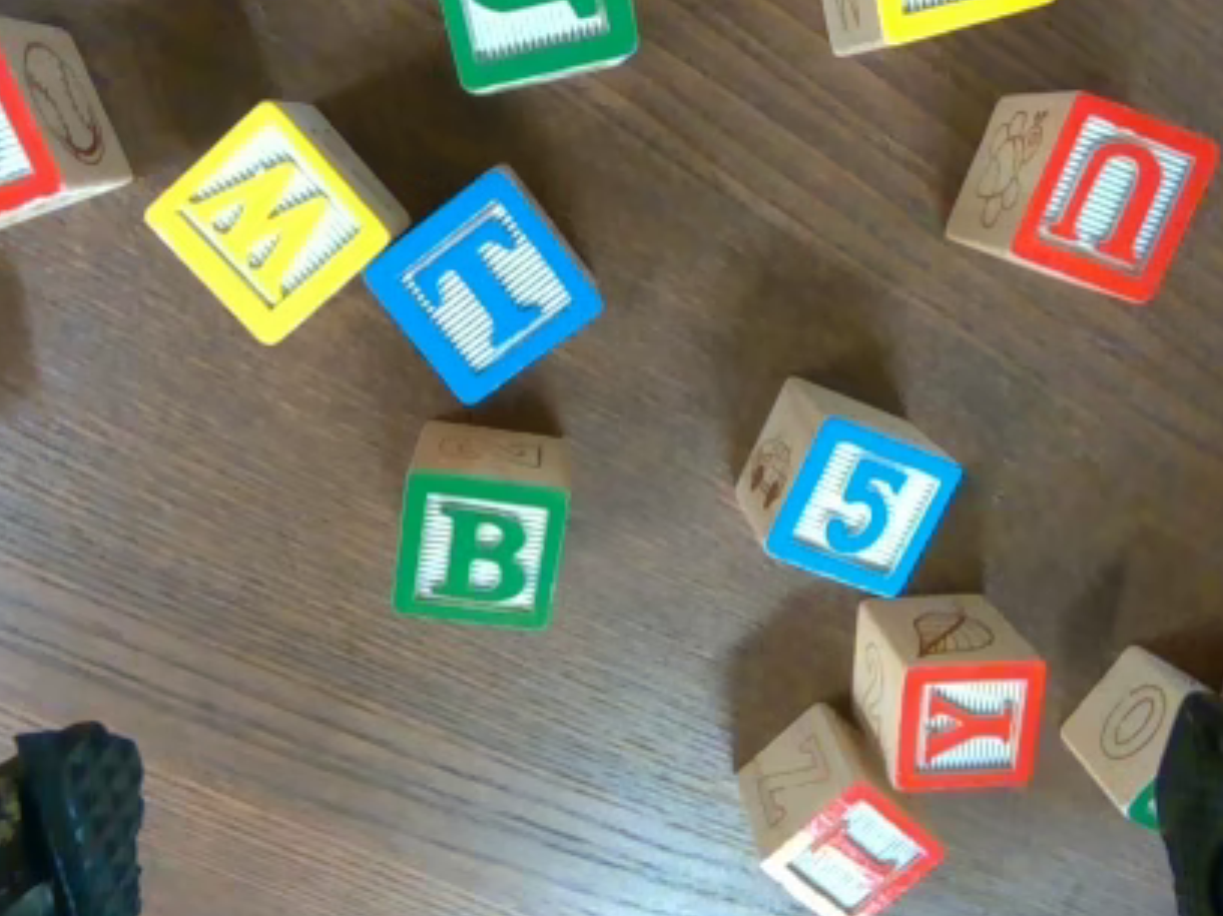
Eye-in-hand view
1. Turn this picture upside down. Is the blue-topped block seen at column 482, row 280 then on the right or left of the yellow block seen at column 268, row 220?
left
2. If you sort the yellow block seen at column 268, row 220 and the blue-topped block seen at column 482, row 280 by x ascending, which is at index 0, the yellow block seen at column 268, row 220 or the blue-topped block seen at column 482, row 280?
the yellow block
